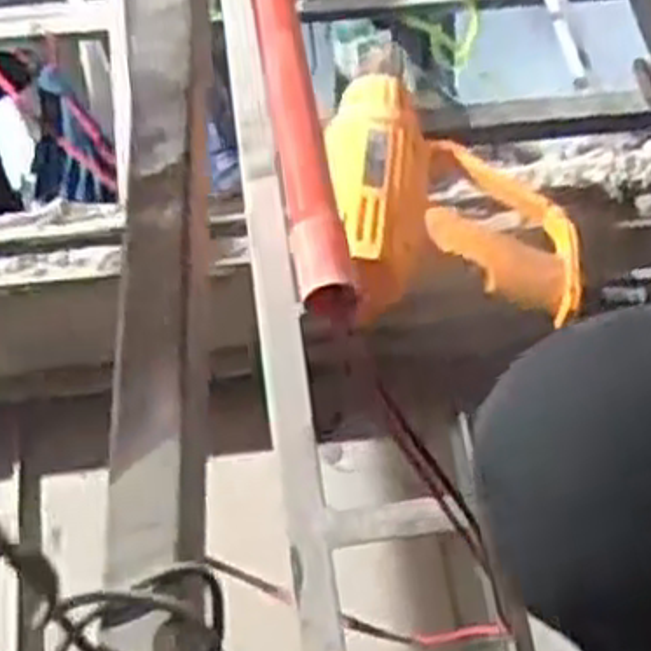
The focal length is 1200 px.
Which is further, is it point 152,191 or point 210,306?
point 210,306

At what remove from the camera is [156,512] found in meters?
0.384

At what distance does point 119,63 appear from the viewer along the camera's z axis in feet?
5.030

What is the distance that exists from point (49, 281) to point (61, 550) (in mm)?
251

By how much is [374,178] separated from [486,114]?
18.5 centimetres

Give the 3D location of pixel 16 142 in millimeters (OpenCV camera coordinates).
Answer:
(-664, -396, 2686)

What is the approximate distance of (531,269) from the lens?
854 mm

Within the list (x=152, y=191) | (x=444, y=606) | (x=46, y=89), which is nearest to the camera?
(x=152, y=191)

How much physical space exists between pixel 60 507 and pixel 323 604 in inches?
17.90

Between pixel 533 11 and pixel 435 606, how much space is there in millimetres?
1083

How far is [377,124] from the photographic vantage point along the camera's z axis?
2.944 feet

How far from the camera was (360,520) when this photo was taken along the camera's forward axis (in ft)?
2.537

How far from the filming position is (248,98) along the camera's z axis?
95.5cm

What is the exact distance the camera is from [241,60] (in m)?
0.921

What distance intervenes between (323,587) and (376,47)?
126.8 cm

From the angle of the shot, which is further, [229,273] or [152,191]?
[229,273]

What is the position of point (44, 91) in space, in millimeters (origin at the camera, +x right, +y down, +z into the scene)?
(-364, -305, 1619)

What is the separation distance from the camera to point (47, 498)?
3.722ft

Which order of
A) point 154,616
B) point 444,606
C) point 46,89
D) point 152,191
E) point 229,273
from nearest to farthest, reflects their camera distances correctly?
1. point 154,616
2. point 152,191
3. point 444,606
4. point 229,273
5. point 46,89

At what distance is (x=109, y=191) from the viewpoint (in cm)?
179.0

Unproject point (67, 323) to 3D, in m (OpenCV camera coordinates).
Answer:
(-0.233, -0.001, 1.117)

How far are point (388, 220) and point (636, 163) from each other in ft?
1.192
